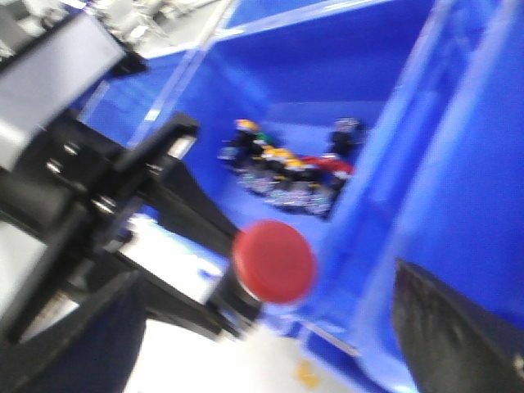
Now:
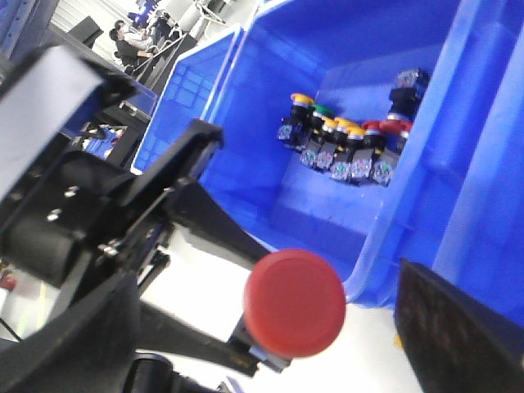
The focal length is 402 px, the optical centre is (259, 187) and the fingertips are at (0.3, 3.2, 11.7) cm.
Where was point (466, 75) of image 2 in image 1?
[404, 128]
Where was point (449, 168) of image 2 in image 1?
[384, 205]
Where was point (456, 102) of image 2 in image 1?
[395, 149]
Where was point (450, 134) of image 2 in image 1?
[387, 177]
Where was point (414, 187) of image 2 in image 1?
[354, 217]
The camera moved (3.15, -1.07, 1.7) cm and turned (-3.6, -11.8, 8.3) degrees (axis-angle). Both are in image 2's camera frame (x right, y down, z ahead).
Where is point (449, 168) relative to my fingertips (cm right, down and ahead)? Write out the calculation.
In image 1: (384, 205)
Lens distortion: small
With the camera's turn undone = (384, 205) rotated by (3.6, 11.8, -8.3) degrees = (482, 154)
Parallax in x = 482 − 449 = 33 px
Pixels from centre = 482 − 259 = 223 px
Depth = (focal length × move right − pixels from centre × move ahead) / parallax = (402 × 3.15 − 223 × 1.7) / 33 = (1266.3 − 379.1) / 33 = 887.2 / 33 = 26.9 cm
Right of the camera ≈ 12.6 cm
Down from the camera ≈ -1.3 cm
From the fingertips = (right, down, depth) − fingertips = (12.6, -1.3, 26.9) − (0.3, 3.2, 11.7) = (12.3, -4.5, 15.2) cm
Between the fingers? no
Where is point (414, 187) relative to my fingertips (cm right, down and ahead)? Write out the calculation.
In image 1: (354, 217)
Lens distortion: small
With the camera's turn undone = (354, 217) rotated by (3.6, 11.8, -8.3) degrees = (449, 172)
Parallax in x = 449 − 414 = 35 px
Pixels from centre = 449 − 259 = 190 px
Depth = (focal length × move right − pixels from centre × move ahead) / parallax = (402 × 3.15 − 190 × 1.7) / 35 = (1266.3 − 323) / 35 = 943.3 / 35 = 27.0 cm
Right of the camera = (x − centre x) × depth / focal length = (414 − 259) × 27.0 / 402 = 10.4 cm
Down from the camera = (y − centre y) × depth / focal length = (187 − 187) × 27.0 / 402 = 0.0 cm
From the fingertips = (right, down, depth) − fingertips = (10.4, 0.0, 27.0) − (0.3, 3.2, 11.7) = (10.1, -3.2, 15.3) cm
Between the fingers? no
